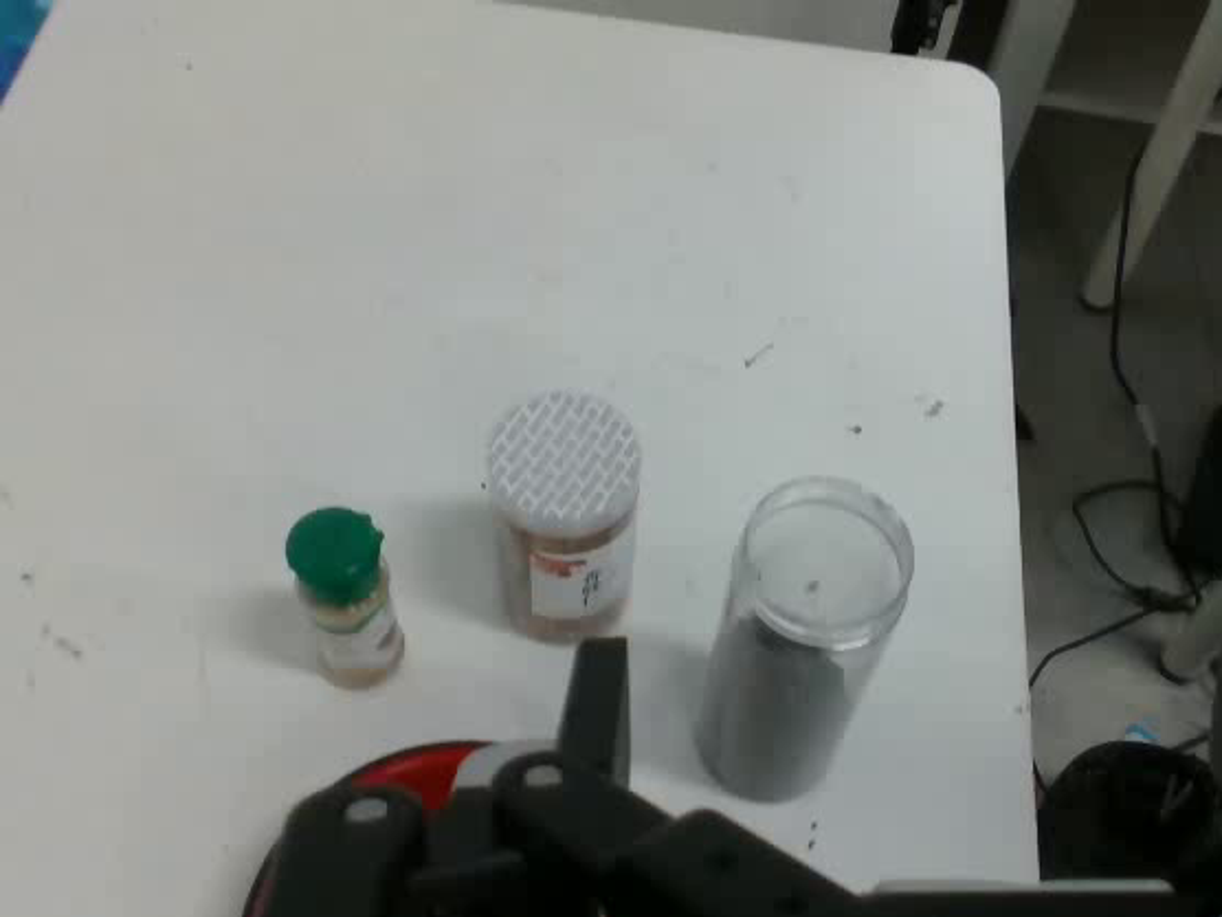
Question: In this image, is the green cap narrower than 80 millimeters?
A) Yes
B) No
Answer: A) Yes

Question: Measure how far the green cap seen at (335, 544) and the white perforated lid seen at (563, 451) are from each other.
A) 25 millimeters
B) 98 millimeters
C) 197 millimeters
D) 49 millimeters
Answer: B) 98 millimeters

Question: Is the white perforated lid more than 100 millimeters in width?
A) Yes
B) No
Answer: B) No

